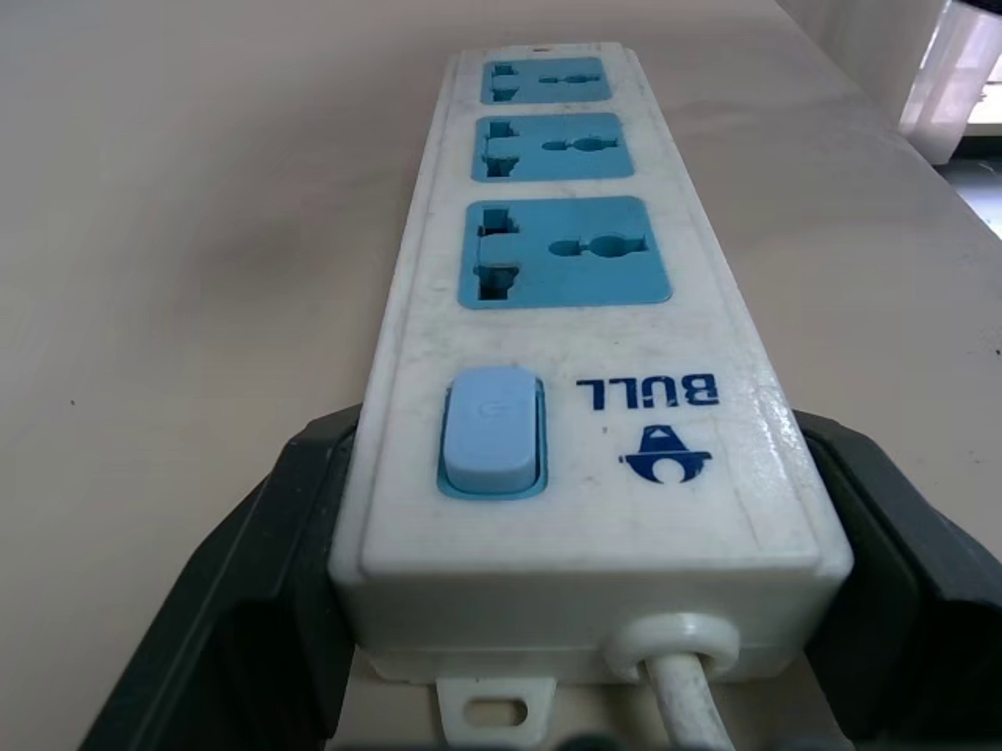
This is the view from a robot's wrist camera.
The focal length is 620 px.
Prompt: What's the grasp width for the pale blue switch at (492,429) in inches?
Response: About 0.4 inches.

